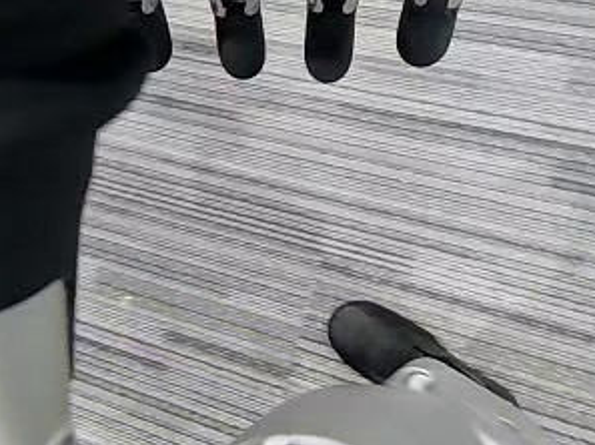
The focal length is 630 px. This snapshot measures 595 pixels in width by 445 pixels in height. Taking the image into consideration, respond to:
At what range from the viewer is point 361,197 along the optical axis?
628 millimetres

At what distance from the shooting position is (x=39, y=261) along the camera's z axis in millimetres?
65

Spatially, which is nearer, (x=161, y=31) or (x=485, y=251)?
(x=161, y=31)

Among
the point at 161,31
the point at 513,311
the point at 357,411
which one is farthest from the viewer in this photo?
the point at 513,311

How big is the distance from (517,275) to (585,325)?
0.228 feet

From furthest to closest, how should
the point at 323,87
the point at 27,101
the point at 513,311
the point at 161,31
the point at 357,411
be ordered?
the point at 323,87 > the point at 513,311 > the point at 357,411 > the point at 161,31 > the point at 27,101

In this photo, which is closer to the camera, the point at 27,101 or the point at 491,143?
the point at 27,101

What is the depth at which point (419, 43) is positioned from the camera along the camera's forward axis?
0.609ft

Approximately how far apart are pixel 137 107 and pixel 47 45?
66.5 cm

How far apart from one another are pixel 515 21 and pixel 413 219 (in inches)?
8.54

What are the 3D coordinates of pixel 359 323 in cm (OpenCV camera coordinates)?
(5.7, 9.4, 59.6)

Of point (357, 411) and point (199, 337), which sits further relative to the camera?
point (199, 337)

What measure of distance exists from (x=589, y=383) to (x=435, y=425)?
41.3 centimetres

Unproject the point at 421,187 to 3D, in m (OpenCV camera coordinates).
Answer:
(0.119, -0.034, 0.618)

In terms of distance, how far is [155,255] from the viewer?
661 mm

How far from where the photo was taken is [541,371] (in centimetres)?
57.2

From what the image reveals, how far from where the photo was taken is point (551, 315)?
1.894ft

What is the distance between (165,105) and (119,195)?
0.363 ft

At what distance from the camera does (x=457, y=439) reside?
8.47 inches

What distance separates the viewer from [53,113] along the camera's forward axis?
57 millimetres

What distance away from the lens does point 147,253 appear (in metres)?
0.663

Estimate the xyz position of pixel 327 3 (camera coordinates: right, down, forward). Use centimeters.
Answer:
(0.8, -6.3, 18.2)

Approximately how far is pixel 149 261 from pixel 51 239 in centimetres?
61.2
